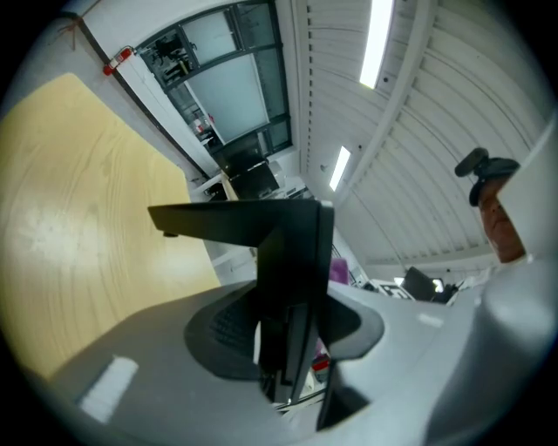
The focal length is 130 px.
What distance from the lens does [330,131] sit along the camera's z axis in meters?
2.250

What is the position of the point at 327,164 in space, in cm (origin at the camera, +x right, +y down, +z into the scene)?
(116.1, -135.2, 301.0)

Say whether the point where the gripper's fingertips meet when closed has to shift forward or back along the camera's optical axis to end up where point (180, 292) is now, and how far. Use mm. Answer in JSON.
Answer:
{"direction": "forward", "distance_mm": 114}

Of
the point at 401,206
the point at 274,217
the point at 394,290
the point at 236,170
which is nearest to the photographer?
the point at 274,217

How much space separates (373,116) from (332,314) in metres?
2.241

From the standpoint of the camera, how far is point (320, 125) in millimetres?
2391

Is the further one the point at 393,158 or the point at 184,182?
the point at 393,158

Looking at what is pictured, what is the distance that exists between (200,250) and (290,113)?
347.1cm

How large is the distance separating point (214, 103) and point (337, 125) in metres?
2.255

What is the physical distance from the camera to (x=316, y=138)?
2.823 meters

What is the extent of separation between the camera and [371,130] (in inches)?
56.59

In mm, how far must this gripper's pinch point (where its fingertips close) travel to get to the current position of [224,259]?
1150

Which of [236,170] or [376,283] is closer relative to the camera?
[376,283]

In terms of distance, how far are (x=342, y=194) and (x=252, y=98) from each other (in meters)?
2.786

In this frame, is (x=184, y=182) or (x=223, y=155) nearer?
(x=184, y=182)

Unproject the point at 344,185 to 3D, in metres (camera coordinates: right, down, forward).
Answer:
(1.402, -0.736, 2.648)

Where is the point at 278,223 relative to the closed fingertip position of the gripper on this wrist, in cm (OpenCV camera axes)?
(-0.9, -5.1, -3.3)

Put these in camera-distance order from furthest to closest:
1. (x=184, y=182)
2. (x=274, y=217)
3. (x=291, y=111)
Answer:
(x=291, y=111) → (x=184, y=182) → (x=274, y=217)

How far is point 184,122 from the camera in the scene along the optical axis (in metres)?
1.581

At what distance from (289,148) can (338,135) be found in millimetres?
1674

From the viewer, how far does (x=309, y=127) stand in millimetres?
2766

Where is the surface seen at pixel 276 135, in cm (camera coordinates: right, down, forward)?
(-9.2, -219.7, 311.9)

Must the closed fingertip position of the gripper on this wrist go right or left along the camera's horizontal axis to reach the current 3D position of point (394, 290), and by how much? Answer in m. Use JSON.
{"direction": "right", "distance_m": 0.182}

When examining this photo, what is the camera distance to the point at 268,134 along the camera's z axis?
2.903 metres

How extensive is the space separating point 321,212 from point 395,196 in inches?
93.74

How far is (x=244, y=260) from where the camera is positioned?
258.3cm

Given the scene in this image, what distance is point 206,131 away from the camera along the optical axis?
7.182 feet
